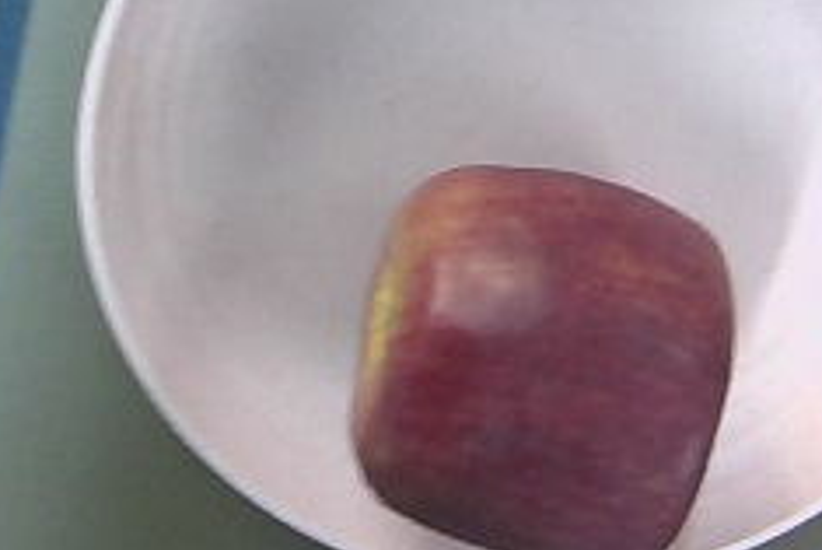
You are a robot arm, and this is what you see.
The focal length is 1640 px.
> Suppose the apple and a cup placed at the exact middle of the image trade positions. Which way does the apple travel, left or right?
left
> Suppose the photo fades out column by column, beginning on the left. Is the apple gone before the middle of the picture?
no
